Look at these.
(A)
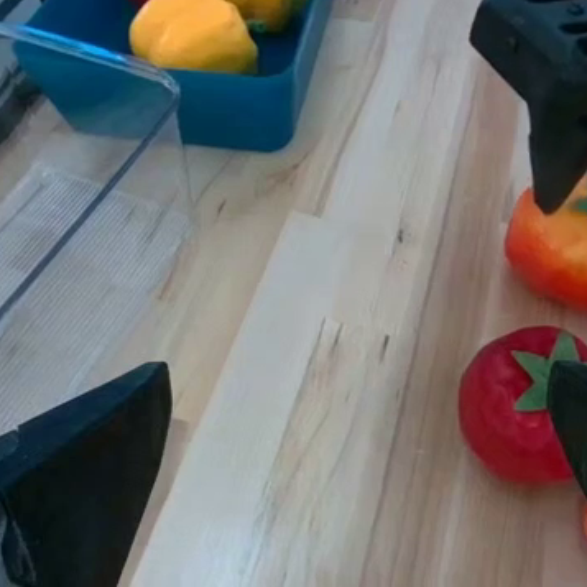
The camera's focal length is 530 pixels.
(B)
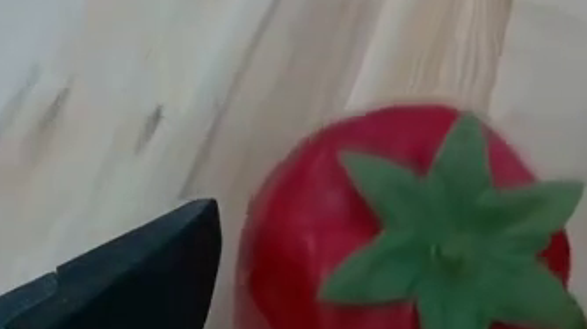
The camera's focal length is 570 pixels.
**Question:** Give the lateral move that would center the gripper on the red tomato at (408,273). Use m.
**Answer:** left by 0.004

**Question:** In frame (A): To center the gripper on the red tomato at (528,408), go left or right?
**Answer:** right

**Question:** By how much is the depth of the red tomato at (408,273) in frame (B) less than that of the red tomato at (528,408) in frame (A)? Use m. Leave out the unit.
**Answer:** 0.120

